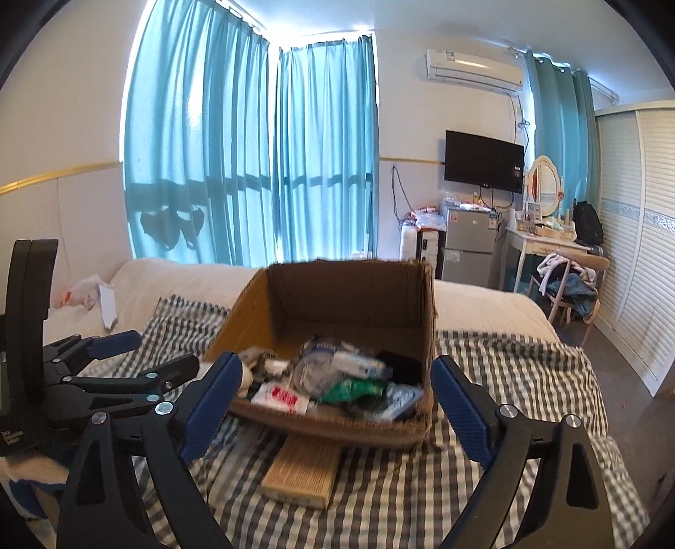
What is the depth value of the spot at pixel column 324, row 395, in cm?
About 29.4 cm.
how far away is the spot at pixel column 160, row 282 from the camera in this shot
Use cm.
Estimated at 61.8 cm.
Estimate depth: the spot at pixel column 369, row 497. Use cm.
Roughly 21.0 cm.
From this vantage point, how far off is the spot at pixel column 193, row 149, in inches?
Around 43.3 in.
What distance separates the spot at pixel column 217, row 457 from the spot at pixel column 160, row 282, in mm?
My estimate is 555 mm.
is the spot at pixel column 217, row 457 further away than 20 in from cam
no
